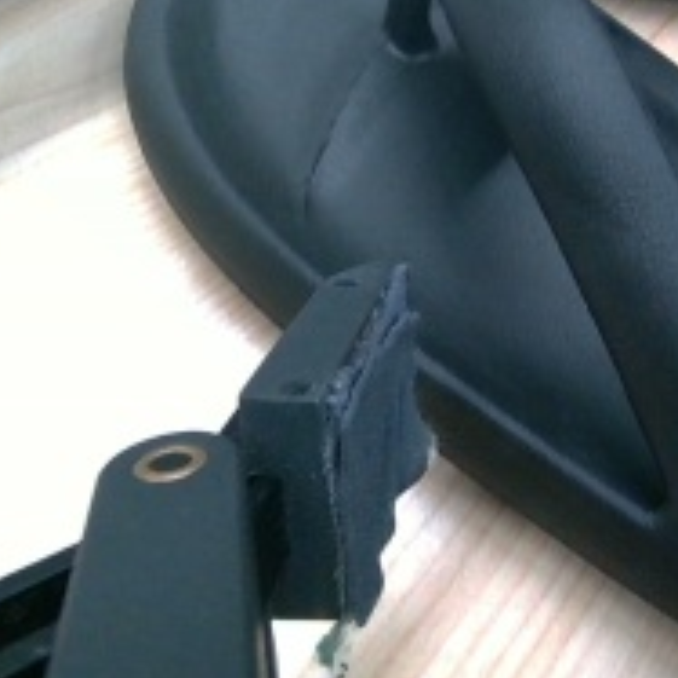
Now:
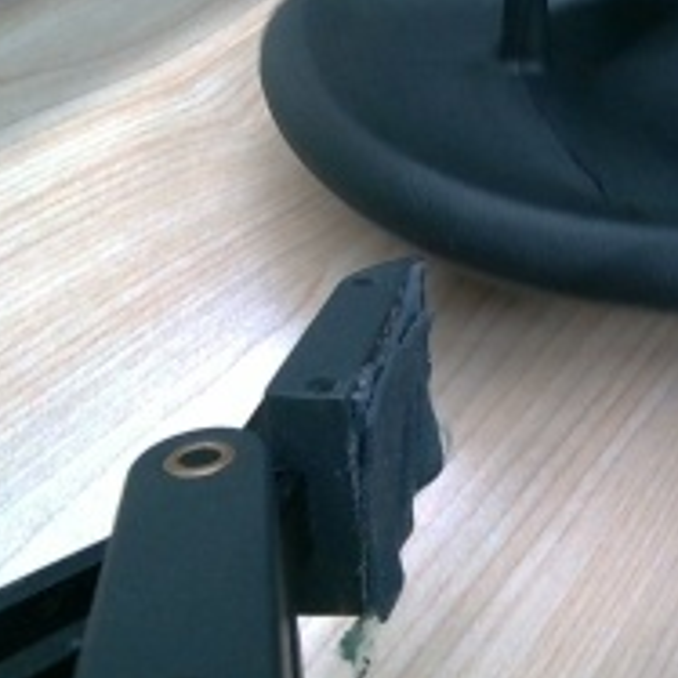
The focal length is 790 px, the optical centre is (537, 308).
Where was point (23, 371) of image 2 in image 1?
[25, 448]
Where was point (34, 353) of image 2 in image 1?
[35, 426]
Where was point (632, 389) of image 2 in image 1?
hidden
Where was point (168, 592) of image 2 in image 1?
on the gripper
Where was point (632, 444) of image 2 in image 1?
hidden
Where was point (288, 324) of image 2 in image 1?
hidden
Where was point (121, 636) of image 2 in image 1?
on the gripper
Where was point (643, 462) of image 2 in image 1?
out of view
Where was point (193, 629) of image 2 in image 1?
on the gripper
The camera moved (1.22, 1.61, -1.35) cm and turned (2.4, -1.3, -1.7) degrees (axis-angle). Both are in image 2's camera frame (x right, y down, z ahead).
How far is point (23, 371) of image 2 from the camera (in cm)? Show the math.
Match in image 1: (25, 448)
Lens distortion: small
Without the rotation = (25, 448) rotated by (-2.4, 1.3, 1.7) degrees = (42, 465)
Disparity in y = 465 - 371 = 94 px
Pixels from centre = 465 - 308 = 157 px
Depth = (focal length × move down - pixels from centre × move ahead) / disparity = (790 × 1.61 - 157 × (-1.35)) / 94 = (1271.9 - (-211.95)) / 94 = 1483.85 / 94 = 15.8 cm
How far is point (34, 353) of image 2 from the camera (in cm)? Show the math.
Match in image 1: (35, 426)
Lens distortion: small
Without the rotation = (35, 426) rotated by (-2.4, 1.3, 1.7) degrees = (53, 444)
Disparity in y = 444 - 353 = 91 px
Pixels from centre = 444 - 308 = 136 px
Depth = (focal length × move down - pixels from centre × move ahead) / disparity = (790 × 1.61 - 136 × (-1.35)) / 91 = (1271.9 - (-183.6)) / 91 = 1455.5 / 91 = 16.0 cm
